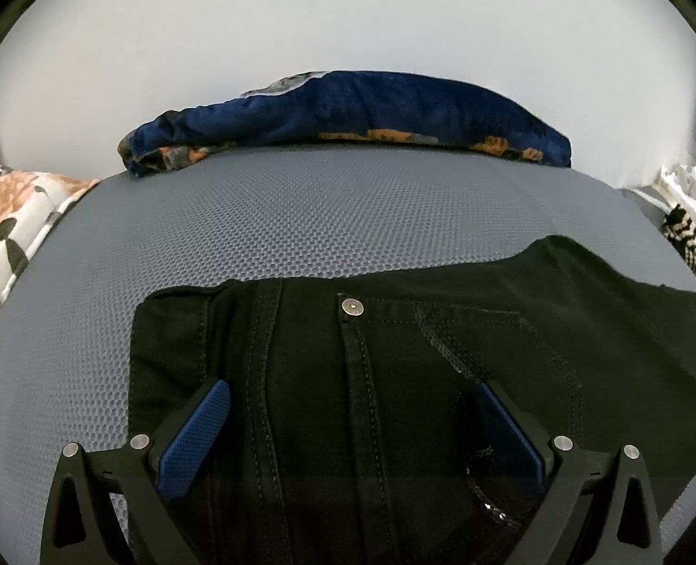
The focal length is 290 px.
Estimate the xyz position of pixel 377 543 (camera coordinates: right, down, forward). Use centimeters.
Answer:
(1.0, 8.8, 6.7)

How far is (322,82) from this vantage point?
12.87 inches

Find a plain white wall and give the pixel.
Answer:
[350, 35]

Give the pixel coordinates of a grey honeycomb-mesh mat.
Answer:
[303,223]

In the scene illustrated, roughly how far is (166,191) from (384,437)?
0.35 meters

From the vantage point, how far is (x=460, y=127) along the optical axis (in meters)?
0.38

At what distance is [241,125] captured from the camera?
1.113 ft

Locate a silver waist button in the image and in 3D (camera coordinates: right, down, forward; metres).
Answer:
(352,307), at (0.002, 0.011, 0.131)

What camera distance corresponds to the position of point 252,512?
0.07m

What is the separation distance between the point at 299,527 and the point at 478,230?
261mm

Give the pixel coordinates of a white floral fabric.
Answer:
(12, 213)

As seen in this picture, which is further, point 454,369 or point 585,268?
point 585,268

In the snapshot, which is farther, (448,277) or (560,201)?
(560,201)

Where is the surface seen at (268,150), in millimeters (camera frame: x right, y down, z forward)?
(-113, -188, 370)

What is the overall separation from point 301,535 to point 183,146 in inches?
17.88

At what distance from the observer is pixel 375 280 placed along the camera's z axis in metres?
0.15

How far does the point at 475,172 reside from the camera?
35.3 cm

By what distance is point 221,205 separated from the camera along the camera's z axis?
0.26 m

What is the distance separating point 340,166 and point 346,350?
271 millimetres

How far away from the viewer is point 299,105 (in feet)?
1.09
